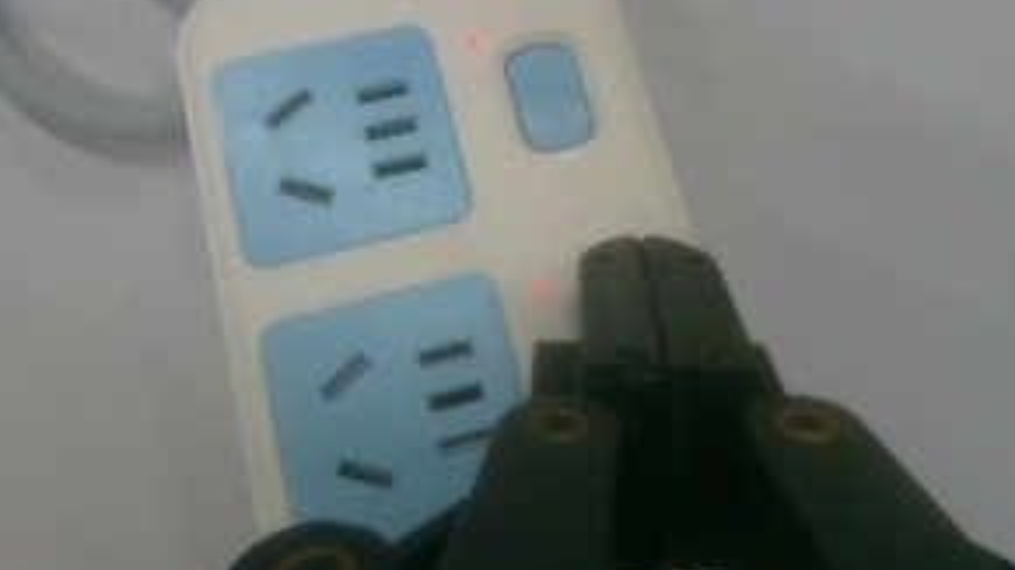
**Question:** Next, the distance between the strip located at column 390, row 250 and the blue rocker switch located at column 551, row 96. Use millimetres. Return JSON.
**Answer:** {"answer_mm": 35}

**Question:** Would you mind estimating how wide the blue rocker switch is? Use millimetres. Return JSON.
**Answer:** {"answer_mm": 11}

